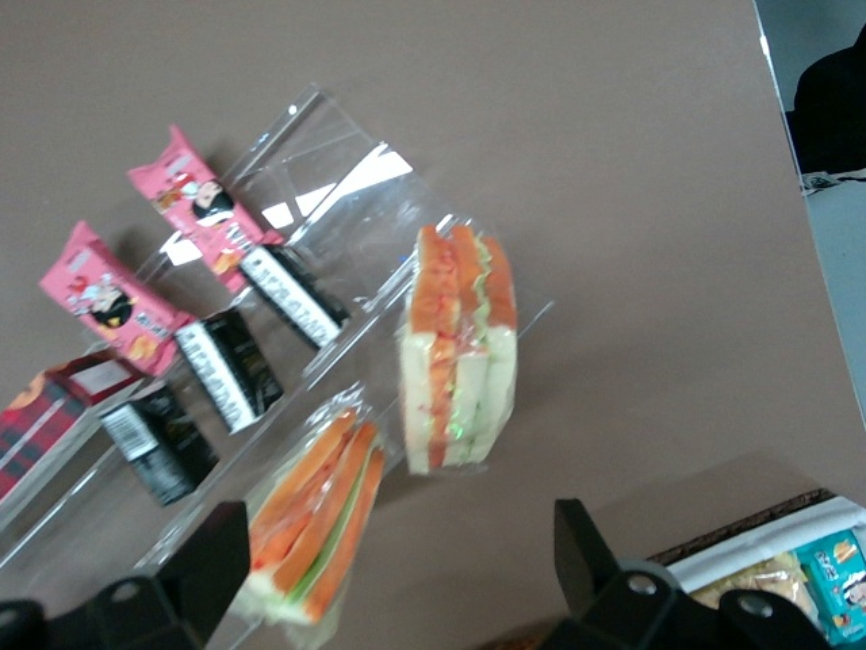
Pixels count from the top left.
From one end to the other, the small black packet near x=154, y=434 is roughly 3in.
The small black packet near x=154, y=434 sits 13in from the camera.
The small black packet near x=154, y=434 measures 2in across.
